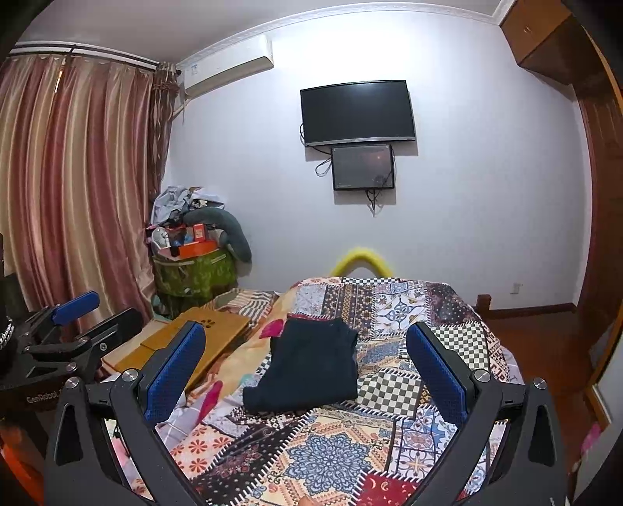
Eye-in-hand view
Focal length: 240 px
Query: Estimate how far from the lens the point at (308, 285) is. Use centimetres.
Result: around 98 centimeters
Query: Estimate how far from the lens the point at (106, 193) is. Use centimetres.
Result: around 124 centimeters
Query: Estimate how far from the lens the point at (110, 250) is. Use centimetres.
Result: around 130 centimeters
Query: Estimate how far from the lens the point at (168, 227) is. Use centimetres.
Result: around 177 centimeters
